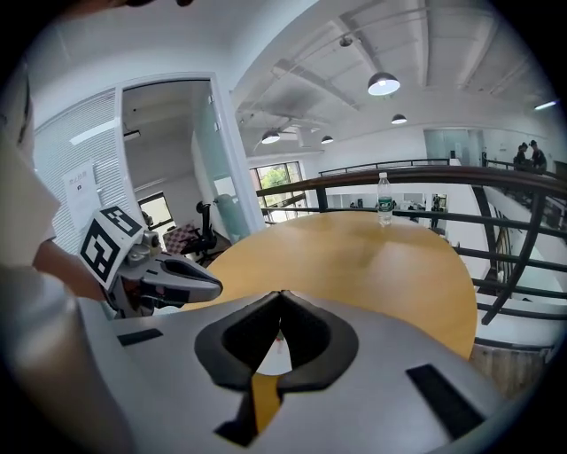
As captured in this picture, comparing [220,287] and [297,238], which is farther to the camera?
[297,238]

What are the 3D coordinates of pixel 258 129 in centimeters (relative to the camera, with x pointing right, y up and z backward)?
(-83.9, 317.6, -385.3)

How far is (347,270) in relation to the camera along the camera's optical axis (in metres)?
0.359

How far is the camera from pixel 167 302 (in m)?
0.117

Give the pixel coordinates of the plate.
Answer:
[275,356]

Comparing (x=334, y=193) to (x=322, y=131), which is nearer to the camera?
(x=322, y=131)

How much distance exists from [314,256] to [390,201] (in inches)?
16.26

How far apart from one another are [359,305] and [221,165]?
159.6cm

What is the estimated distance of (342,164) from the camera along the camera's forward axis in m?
5.404

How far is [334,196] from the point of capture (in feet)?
20.328

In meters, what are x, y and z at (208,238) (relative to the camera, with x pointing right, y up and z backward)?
(-1.202, -0.229, -1.981)

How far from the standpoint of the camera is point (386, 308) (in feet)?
0.710

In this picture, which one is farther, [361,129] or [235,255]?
[361,129]

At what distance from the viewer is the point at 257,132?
152.12 inches

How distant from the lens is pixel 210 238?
200.4 centimetres

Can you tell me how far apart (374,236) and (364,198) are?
566.2 centimetres

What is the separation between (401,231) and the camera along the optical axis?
1.436 ft

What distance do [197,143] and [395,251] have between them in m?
2.700
